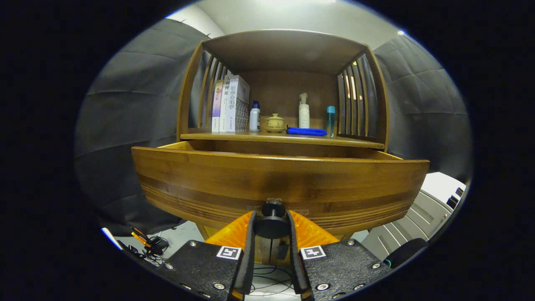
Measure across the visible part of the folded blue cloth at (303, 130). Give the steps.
True size ≈ 13.8 cm
Edge pixels: (287, 130), (327, 132)
Apparent size = sqrt((327 - 287)^2 + (132 - 130)^2) = 40 px
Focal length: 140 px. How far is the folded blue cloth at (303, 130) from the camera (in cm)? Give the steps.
Depth = focal length * true size / apparent size = 140 * 13.8 / 40 = 48.3 cm
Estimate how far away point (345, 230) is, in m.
0.143
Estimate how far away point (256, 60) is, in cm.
44.6
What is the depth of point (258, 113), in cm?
50.2
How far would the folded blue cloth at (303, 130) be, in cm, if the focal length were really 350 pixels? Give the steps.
Depth = focal length * true size / apparent size = 350 * 13.8 / 40 = 120.8 cm
